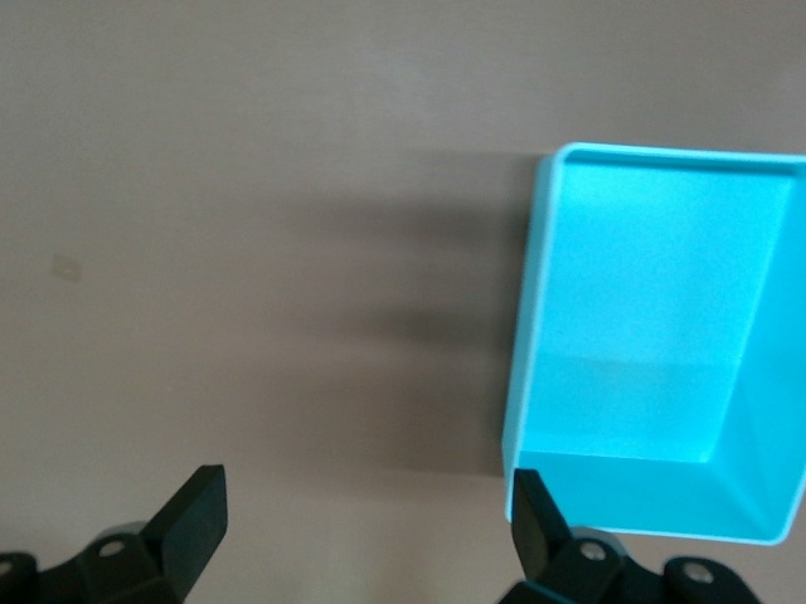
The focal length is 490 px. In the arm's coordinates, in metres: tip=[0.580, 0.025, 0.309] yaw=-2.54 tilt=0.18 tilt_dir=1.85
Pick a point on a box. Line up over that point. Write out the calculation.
Box: at (655, 365)
Going straight down, the gripper lands at: (409, 275)
Offset right in the picture: about 0.241 m
Offset up in the picture: about -0.091 m
Picture right, in the arm's axes = (cos(yaw), sin(yaw)) = (cos(-2.54), sin(-2.54)) = (-0.824, -0.566)
Picture up, in the arm's axes = (-sin(yaw), cos(yaw)) = (0.566, -0.824)
Move = offset right * picture right + offset up * picture up = 0.241 * (-0.824, -0.566) + (-0.091) * (0.566, -0.824) = (-0.250, -0.061) m
Goal = tip + move = (0.580, 0.025) + (-0.250, -0.061) = (0.330, -0.036) m
Length of the move = sqrt((-0.250)^2 + (-0.061)^2) = 0.257 m
Lined up already (within 0.02 m)? 0.257 >= 0.02, so no
